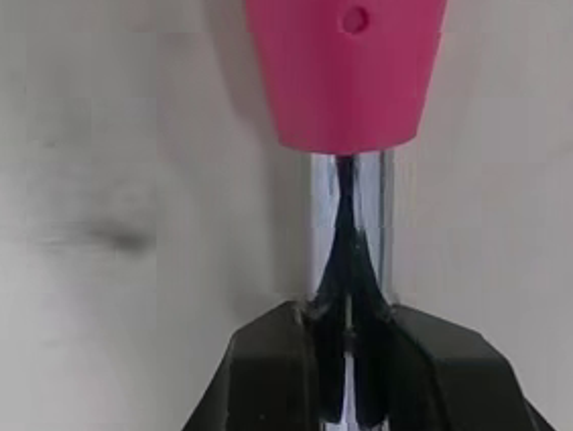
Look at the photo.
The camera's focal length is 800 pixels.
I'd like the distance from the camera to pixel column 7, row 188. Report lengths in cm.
It's 9 cm away.
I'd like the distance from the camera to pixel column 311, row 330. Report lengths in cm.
It's 9 cm away.
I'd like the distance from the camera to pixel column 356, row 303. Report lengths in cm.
It's 9 cm away.
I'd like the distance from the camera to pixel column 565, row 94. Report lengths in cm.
It's 9 cm away.
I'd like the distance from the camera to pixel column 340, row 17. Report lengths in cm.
It's 7 cm away.
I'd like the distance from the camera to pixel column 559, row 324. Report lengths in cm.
It's 10 cm away.
